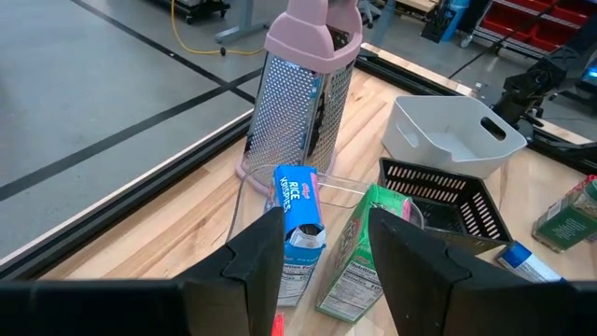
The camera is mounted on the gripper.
Looking at this photo, would you say point column 257, row 118 is nearer to the camera than point column 549, row 31?
Answer:
yes
Looking at this photo, would you say point column 163, row 178 is nearer to the camera than point column 314, row 41?
Answer:
no
Looking at this photo, would you say point column 196, row 198 is nearer to the camera than point column 184, row 89?
Answer:
yes
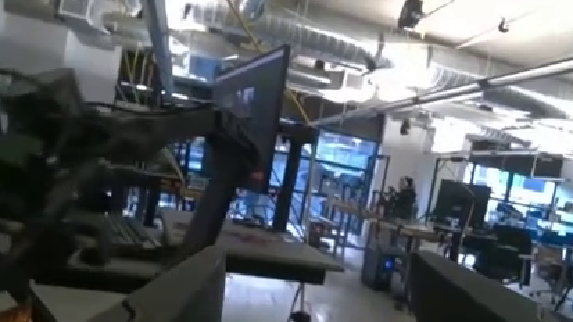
Looking at this photo, would you say point column 452, row 75 is nearer to the camera than point column 533, row 24?
Answer:
no
Looking at this photo, would you say point column 368, row 308 is nearer to the camera than point column 160, row 268?
Answer:
no
Looking at this photo, would you say point column 450, row 233 is nearer to the camera than point column 529, row 133?
Answer:
yes
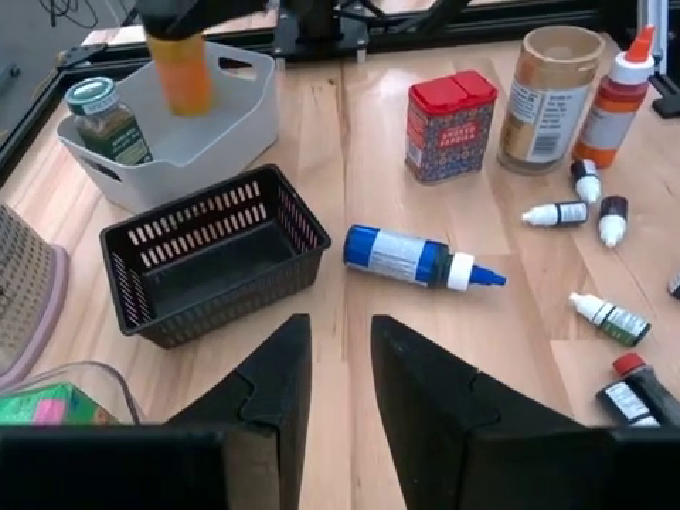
Looking at this photo, would you say point column 452, row 189 is nearer to the camera than point column 48, row 378?
Answer:
no
Looking at this photo, would you say point column 2, row 95 is nearer to the camera than point column 6, row 245?
Answer:
no
Looking at this photo, would you say point column 97, row 367 is nearer to the camera than point column 428, row 480?
Answer:
no
